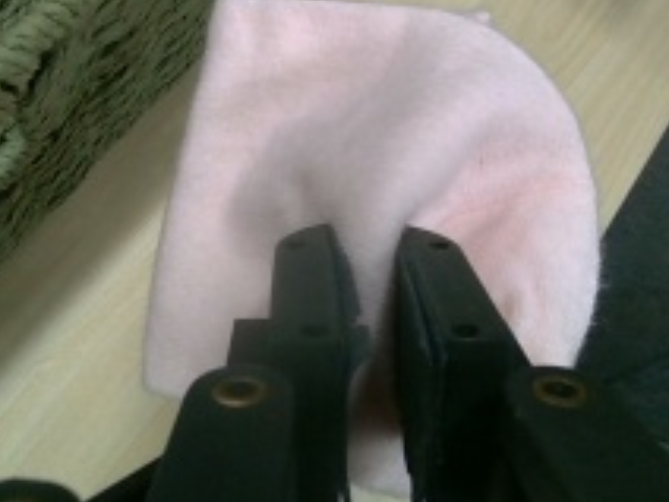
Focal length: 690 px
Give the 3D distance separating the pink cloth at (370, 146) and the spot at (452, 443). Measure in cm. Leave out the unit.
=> 5.4
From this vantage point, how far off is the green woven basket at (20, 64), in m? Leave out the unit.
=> 0.115
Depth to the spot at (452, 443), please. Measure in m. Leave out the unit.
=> 0.081
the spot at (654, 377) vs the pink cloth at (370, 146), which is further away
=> spot at (654, 377)
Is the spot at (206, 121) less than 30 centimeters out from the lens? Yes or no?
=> Yes
